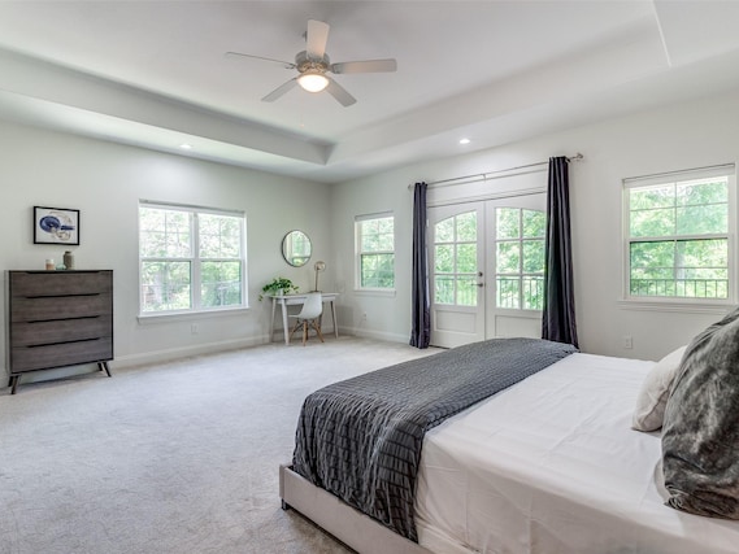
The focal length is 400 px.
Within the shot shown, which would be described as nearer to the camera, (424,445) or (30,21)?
(424,445)

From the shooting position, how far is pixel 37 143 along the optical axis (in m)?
4.17

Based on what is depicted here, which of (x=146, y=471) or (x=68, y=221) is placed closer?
(x=146, y=471)

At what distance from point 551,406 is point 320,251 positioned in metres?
5.64

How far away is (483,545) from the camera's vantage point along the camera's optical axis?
1.25 meters

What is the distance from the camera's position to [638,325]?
405 centimetres

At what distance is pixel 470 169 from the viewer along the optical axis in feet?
17.2

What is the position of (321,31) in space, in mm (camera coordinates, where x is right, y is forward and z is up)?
(-312, 2624, 1594)

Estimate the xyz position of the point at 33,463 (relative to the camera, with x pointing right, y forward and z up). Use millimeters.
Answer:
(-2008, 2400, -1116)

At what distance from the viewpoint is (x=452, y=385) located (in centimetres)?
182

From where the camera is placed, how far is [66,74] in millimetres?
3597

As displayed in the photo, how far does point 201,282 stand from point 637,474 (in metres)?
5.35

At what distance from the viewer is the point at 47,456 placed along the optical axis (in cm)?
250

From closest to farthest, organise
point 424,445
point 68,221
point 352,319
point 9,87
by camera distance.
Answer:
point 424,445 → point 9,87 → point 68,221 → point 352,319

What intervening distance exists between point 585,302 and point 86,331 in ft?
17.1

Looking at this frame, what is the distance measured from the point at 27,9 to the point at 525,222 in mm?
4800

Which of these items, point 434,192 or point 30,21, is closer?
point 30,21

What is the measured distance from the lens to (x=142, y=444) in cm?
267

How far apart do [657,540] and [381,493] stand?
82 centimetres

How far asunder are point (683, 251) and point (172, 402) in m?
4.89

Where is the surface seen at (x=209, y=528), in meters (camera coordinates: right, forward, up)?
(-0.72, 1.82, -1.13)

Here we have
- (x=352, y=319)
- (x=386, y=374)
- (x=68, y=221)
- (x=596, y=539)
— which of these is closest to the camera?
(x=596, y=539)

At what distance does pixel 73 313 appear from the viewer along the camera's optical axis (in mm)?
4042
